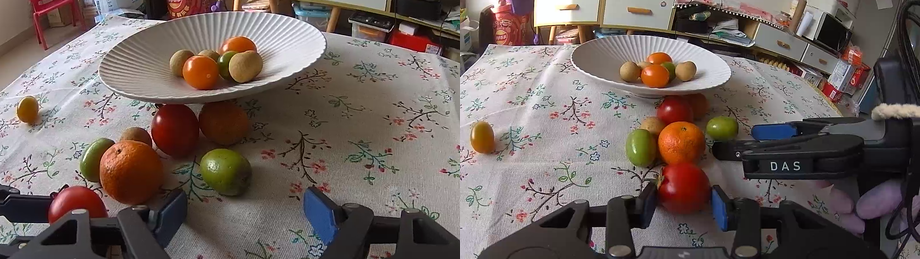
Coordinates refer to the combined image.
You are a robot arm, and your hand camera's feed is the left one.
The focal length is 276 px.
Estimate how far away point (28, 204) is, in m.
0.13
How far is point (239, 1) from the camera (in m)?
1.16
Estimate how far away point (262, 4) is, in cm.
114.1
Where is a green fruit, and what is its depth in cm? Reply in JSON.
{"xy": [226, 171], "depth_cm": 15.4}
